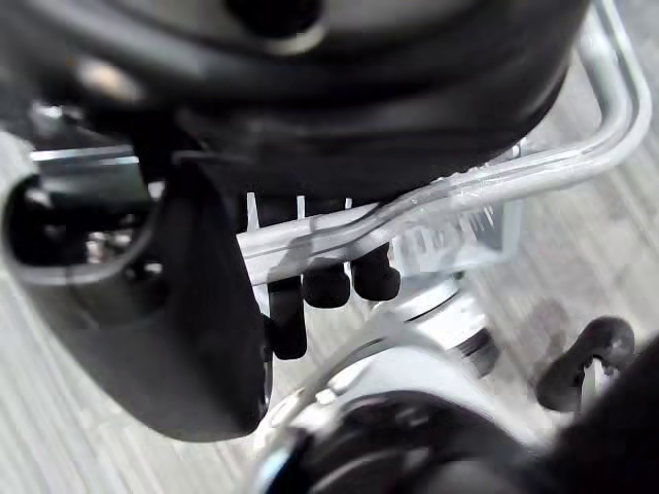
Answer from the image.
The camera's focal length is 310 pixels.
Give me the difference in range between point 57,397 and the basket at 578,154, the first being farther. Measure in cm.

Point 57,397 is farther by 70.5 cm.

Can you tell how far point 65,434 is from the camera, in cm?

Maybe 81.4 cm.

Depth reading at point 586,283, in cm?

About 52.4 cm from the camera.

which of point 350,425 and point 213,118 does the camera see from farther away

I'd go with point 350,425.

